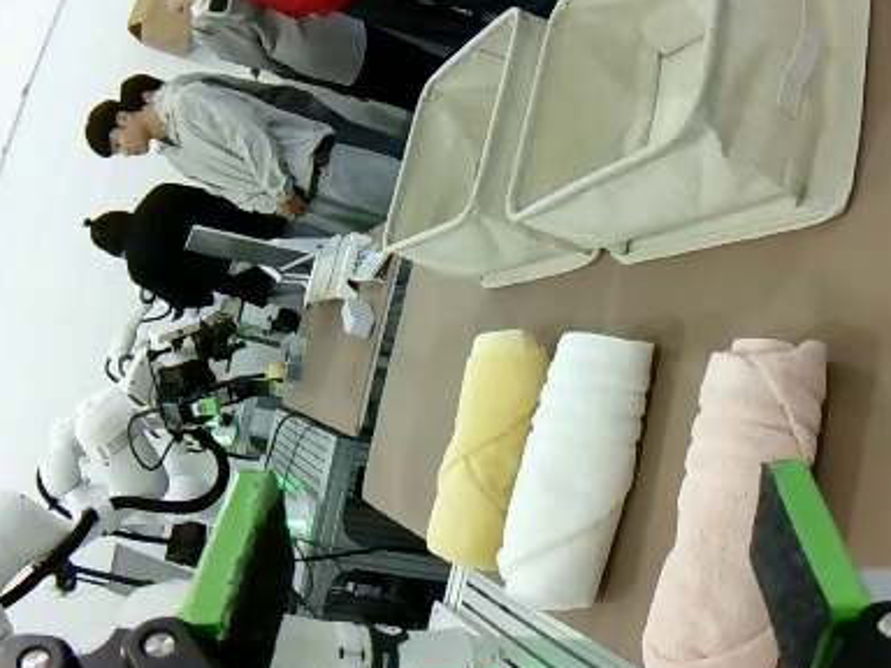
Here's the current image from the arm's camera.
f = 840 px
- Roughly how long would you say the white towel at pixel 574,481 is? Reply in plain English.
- The object referred to as the white towel at pixel 574,481 is roughly 207mm long.
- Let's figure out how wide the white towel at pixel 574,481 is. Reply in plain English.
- The true width of the white towel at pixel 574,481 is 83mm.
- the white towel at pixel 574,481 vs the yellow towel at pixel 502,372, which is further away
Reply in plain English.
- Between the white towel at pixel 574,481 and the yellow towel at pixel 502,372, the one lying at greater depth is the yellow towel.
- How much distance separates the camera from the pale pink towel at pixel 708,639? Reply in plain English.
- The pale pink towel at pixel 708,639 appears at a camera distance of 415mm.
